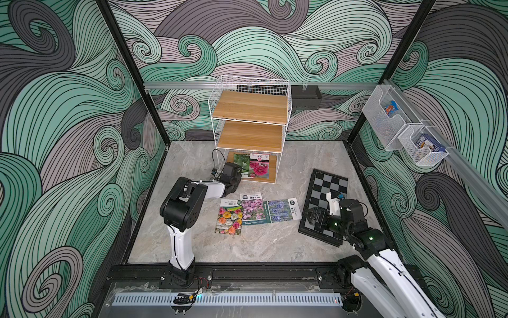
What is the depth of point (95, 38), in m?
0.707
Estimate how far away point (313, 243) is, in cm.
83.8
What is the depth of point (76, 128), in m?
0.625
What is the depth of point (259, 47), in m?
0.851
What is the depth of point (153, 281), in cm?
74.9
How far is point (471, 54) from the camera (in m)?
0.586
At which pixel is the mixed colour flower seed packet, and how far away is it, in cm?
(229, 221), 89.7 cm
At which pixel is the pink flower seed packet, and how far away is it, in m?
(255, 211), 0.929 m
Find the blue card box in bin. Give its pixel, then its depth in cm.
(425, 140), 68.2 cm
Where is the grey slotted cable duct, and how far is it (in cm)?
(323, 299), 71.3 cm
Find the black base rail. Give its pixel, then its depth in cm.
(306, 275), 76.9 cm
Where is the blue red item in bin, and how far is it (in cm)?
(390, 109), 85.2 cm
